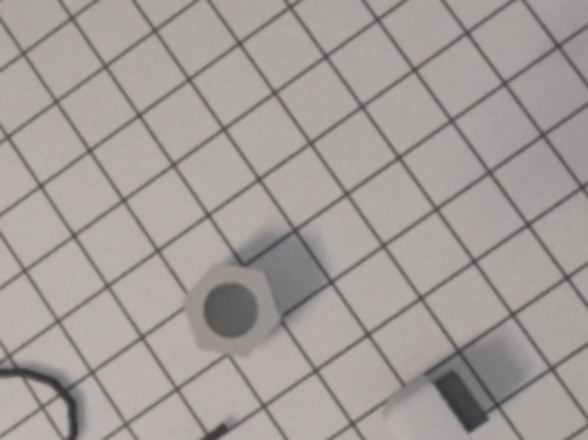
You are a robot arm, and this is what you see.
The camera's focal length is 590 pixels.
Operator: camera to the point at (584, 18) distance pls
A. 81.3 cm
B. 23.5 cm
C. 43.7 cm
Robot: B.
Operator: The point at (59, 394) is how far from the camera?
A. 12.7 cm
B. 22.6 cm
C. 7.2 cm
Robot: B.
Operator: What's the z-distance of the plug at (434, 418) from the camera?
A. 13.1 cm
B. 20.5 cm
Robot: B.
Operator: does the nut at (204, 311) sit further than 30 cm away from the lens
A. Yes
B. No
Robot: B.
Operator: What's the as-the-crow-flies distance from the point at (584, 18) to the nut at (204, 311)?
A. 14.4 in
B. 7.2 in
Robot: B.
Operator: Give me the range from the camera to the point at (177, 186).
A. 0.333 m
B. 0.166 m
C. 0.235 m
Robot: C.
